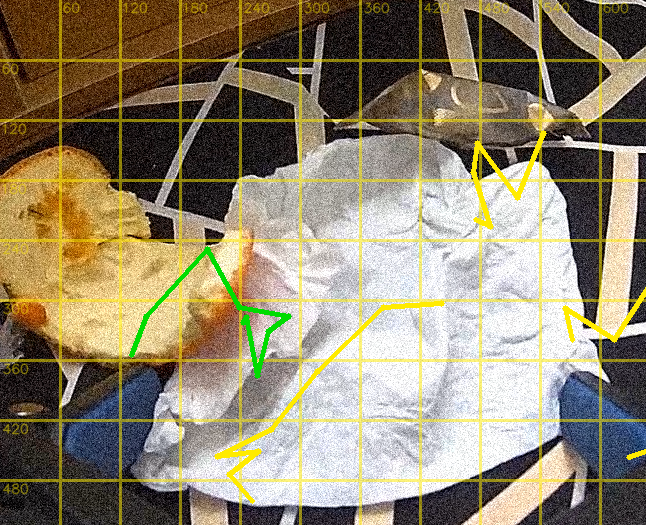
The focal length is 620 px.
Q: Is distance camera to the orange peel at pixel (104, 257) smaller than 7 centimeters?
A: no
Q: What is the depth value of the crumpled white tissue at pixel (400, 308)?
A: about 14.3 centimeters
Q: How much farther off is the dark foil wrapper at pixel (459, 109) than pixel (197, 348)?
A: about 3.6 centimeters
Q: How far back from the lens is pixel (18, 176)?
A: about 14.9 centimeters
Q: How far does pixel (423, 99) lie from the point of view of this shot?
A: about 17.5 centimeters
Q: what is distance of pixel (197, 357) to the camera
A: about 13.9 centimeters
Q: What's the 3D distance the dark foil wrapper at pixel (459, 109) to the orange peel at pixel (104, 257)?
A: about 10.8 centimeters
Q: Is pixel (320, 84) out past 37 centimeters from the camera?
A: no
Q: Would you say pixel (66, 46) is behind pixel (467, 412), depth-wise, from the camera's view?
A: yes
